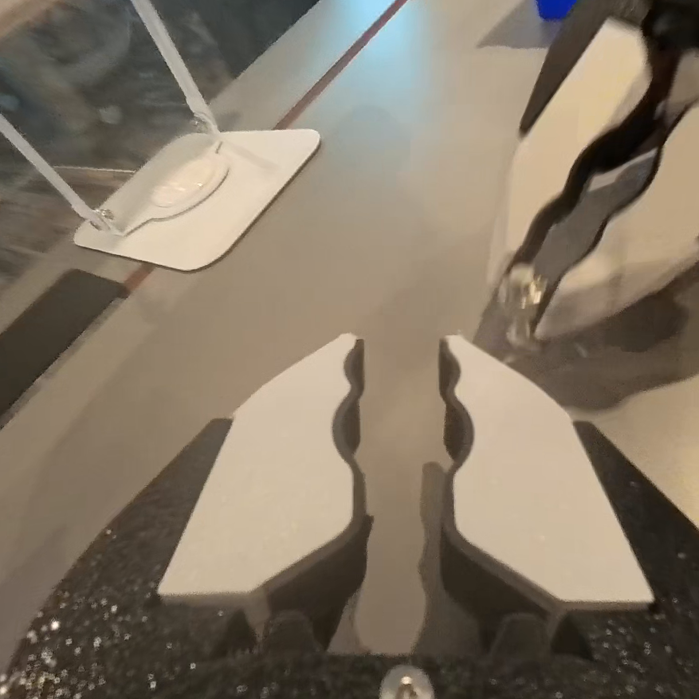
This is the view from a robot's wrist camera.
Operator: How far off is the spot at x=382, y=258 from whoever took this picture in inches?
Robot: 11.0 inches.
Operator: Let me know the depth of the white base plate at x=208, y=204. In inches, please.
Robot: 16.1 inches.
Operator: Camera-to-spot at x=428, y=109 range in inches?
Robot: 14.3 inches.
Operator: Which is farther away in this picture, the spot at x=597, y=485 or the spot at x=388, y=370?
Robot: The spot at x=388, y=370.
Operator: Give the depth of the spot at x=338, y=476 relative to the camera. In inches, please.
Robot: 3.2 inches.
